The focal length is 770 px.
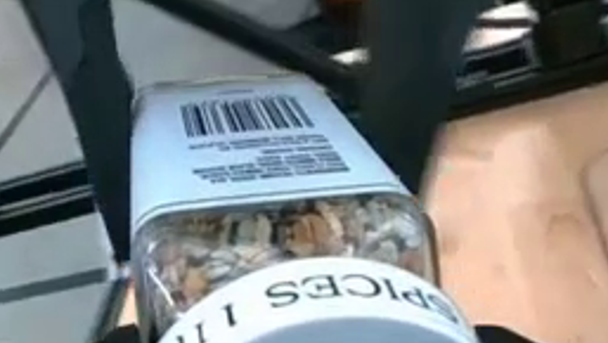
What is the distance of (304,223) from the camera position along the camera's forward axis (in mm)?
101

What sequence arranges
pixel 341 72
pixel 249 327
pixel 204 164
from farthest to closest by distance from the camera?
1. pixel 341 72
2. pixel 204 164
3. pixel 249 327

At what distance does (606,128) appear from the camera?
0.555m

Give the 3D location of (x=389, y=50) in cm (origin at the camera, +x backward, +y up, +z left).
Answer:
(-16.8, 2.5, -1.8)

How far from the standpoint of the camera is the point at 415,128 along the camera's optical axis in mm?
162

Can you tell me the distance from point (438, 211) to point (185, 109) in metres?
0.408

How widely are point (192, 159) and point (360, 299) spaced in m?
0.046

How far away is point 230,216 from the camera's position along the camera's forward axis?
101 mm

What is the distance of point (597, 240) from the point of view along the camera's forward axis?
46.6 cm

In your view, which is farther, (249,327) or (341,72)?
(341,72)

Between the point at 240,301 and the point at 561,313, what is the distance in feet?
1.240

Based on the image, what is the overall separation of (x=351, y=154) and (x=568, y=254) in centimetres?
37.7

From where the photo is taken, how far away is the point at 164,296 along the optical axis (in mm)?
93

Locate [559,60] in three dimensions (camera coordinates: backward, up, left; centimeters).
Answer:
(-60.7, 8.3, -19.1)

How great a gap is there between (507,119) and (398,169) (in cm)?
46.2

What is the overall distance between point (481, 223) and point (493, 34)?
0.808ft

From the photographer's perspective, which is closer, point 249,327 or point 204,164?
point 249,327

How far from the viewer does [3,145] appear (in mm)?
3033

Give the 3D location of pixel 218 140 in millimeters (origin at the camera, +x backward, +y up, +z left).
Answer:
(-125, 5, 14)

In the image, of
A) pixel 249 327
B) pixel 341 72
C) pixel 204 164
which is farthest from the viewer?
pixel 341 72

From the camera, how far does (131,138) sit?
0.480 ft

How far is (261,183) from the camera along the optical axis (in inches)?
4.29
